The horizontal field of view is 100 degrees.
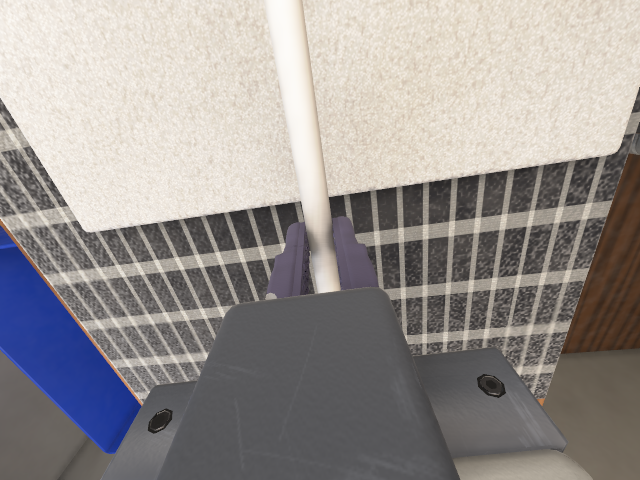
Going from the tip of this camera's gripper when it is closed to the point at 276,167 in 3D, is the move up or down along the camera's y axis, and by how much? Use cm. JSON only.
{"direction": "up", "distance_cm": 5.9}

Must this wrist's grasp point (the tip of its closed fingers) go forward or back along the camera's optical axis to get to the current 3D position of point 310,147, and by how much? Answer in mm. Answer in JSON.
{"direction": "back", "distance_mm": 38}

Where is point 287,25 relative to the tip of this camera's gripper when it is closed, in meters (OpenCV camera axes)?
(-0.014, -0.082, -0.060)

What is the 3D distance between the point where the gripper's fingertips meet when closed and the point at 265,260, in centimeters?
14.5

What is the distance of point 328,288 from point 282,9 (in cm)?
13.9

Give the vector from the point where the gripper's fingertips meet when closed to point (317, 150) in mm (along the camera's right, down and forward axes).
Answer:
(-2, -39, -36)

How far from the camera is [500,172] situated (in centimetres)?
24.1

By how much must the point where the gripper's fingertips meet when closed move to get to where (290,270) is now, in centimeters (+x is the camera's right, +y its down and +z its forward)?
(-1.3, 1.9, -5.2)

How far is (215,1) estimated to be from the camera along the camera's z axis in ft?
0.60

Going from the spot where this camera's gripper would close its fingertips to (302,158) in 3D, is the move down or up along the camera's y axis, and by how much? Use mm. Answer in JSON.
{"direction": "up", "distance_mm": 35}

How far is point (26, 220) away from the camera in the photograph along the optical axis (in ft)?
0.94

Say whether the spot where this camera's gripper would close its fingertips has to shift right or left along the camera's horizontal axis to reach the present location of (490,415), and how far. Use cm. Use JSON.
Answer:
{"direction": "right", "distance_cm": 3.0}

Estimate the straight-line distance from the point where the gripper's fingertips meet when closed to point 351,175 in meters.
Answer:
0.09

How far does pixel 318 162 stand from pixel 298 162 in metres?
0.01

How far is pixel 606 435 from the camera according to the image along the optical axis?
3.425ft

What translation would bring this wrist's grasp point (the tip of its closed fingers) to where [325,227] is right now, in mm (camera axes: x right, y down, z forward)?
(3, -2, -17)

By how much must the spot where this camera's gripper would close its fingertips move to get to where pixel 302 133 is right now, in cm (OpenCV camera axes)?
(-0.9, -4.5, -4.2)

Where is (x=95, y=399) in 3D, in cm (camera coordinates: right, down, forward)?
(-85.7, 60.9, 101.8)

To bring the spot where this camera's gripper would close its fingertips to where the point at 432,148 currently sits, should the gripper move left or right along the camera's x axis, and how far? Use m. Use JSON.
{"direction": "right", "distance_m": 0.093}
